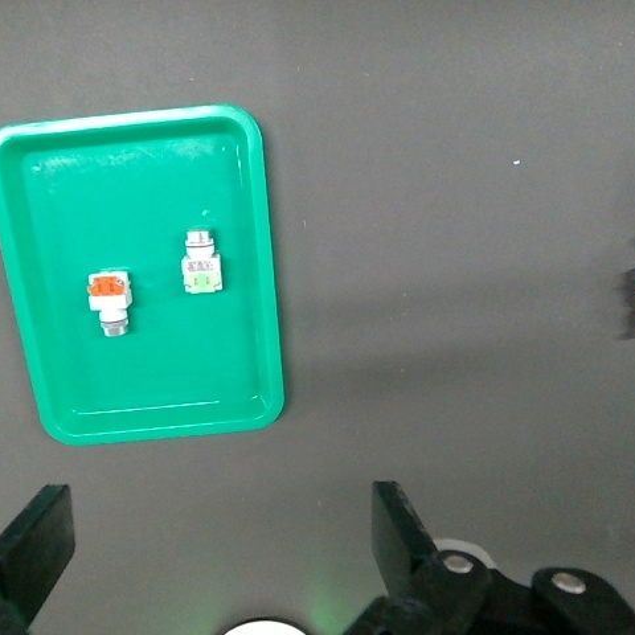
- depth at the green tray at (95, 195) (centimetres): 51.3
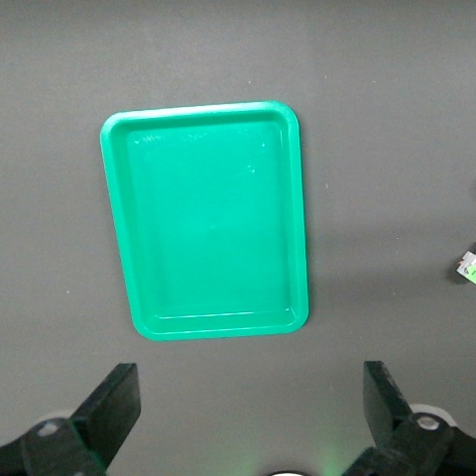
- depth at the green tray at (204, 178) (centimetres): 54.5
